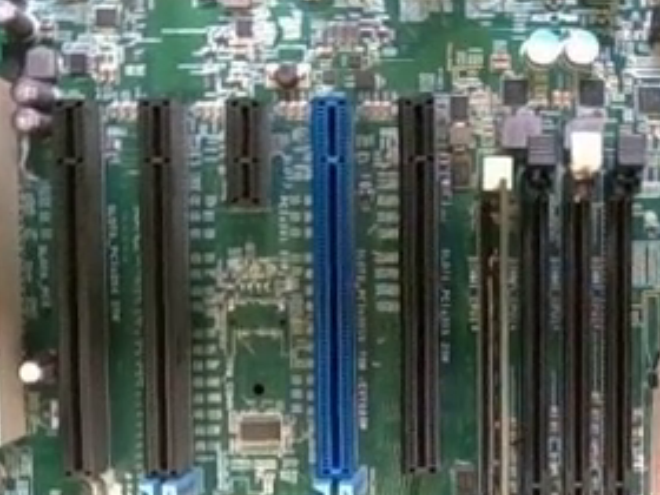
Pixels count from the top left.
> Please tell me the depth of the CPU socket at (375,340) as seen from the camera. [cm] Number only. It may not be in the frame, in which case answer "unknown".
unknown
> Is there a blue socket in view?
yes
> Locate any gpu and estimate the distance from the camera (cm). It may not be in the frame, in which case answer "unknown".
unknown
